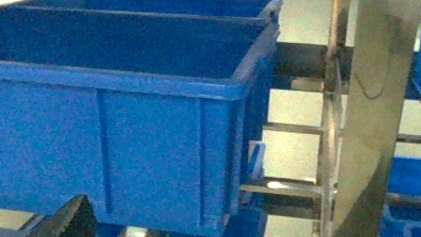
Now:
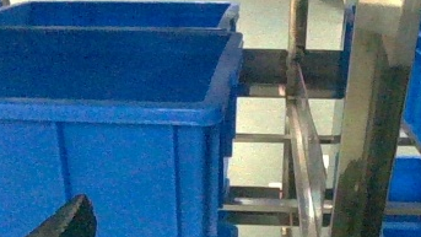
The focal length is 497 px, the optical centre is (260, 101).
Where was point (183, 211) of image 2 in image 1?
[207, 180]
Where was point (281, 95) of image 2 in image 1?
[320, 90]
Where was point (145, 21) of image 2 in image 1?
[192, 11]
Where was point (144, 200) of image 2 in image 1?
[172, 167]
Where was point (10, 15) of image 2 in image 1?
out of view
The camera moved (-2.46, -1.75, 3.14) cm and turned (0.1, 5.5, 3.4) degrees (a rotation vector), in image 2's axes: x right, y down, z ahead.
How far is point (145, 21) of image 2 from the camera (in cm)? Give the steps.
In image 1: (192, 11)
Lens distortion: small
Without the rotation = (192, 11) rotated by (-0.1, -5.5, -3.4) degrees = (137, 16)
Shift in x = 137 - 145 = -8 px, too small to triangulate
Depth ~ 106.1 cm
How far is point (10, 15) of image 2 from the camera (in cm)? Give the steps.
In image 1: out of view, so can't triangulate
Depth ~ 98.4 cm
